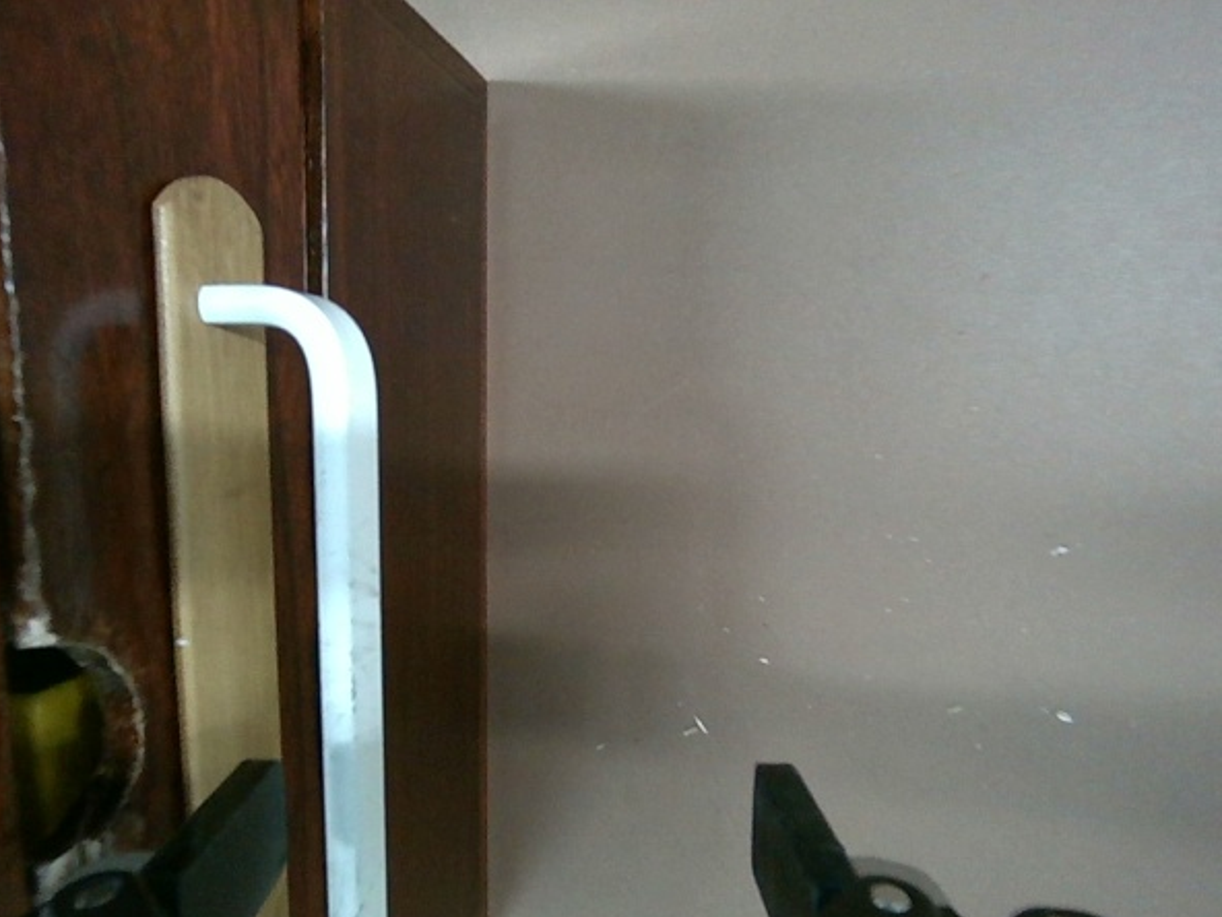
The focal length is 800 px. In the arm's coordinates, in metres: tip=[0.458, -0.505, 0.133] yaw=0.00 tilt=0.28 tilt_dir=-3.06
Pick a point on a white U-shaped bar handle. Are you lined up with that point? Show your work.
White U-shaped bar handle: at (343, 389)
Going straight down, the gripper lands at: (646, 627)
Offset right in the image ≈ -0.024 m
Offset up in the image ≈ 0.085 m
Image right, in the arm's axes = (cos(yaw), sin(yaw)) = (cos(0.00), sin(0.00)) = (1.000, 0.000)
Image up, in the arm's axes = (-sin(yaw), cos(yaw)) = (0.000, 1.000)
Move = offset right × image right + offset up × image up = -0.024 × (1.000, 0.000) + 0.085 × (0.000, 1.000) = (-0.024, 0.085) m
New position = tip + move = (0.458, -0.505) + (-0.024, 0.085) = (0.434, -0.420) m
Length of the move = √((-0.024)² + 0.085²) = 0.088 m
Lined up (within 0.02 m)? 0.088 ≥ 0.02, so no
